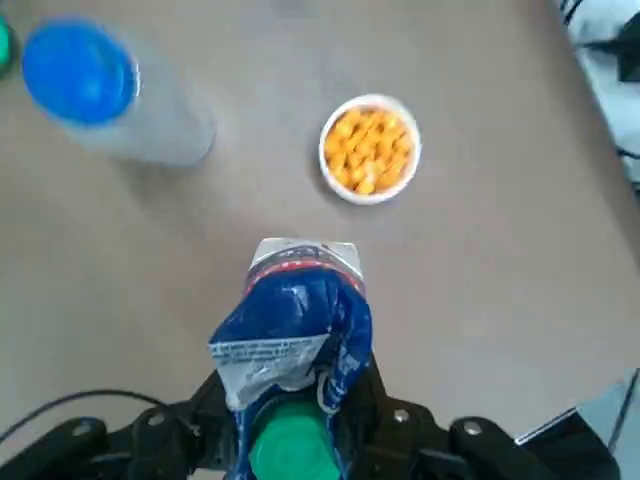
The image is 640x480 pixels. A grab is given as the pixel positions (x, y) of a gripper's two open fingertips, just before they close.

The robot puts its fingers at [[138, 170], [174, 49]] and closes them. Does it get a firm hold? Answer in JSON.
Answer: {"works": false, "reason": "slips"}

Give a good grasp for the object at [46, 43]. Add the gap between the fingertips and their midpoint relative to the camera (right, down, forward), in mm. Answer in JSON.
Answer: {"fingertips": [[76, 148], [133, 31]], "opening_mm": 90, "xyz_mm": [-150, -106, 264]}

